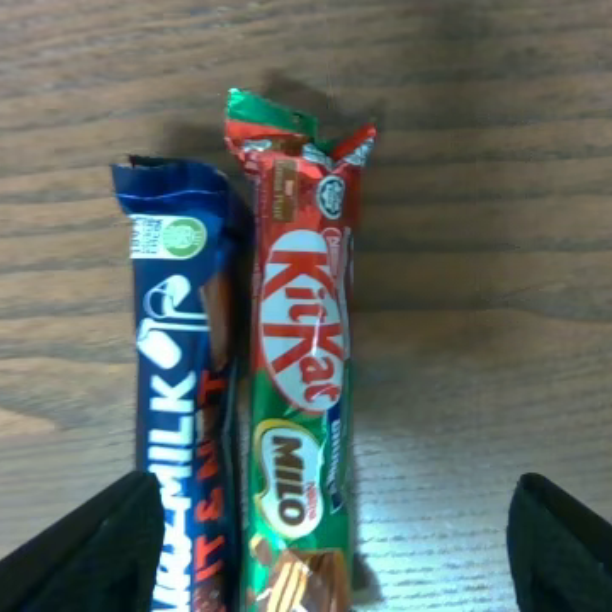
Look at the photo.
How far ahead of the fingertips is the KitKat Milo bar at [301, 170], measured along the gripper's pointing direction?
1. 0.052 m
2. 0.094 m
1.
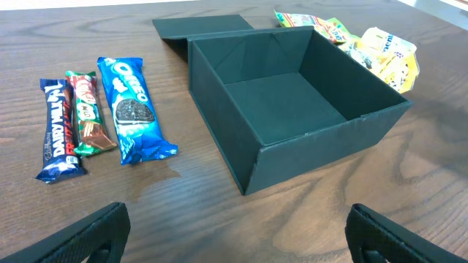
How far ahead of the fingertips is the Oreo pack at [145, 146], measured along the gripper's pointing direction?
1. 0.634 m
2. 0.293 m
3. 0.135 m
3.
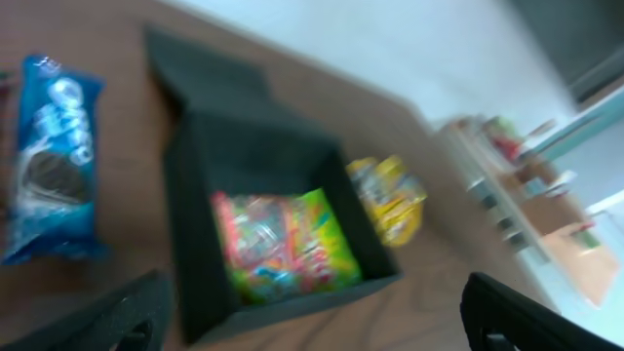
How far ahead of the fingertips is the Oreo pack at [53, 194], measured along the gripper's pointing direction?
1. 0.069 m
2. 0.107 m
2.
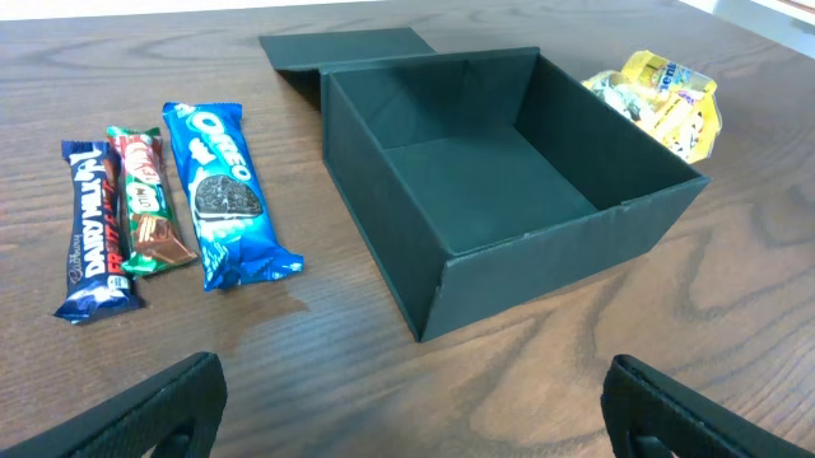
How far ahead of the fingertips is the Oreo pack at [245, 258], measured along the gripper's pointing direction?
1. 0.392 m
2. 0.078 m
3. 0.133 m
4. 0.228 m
3.
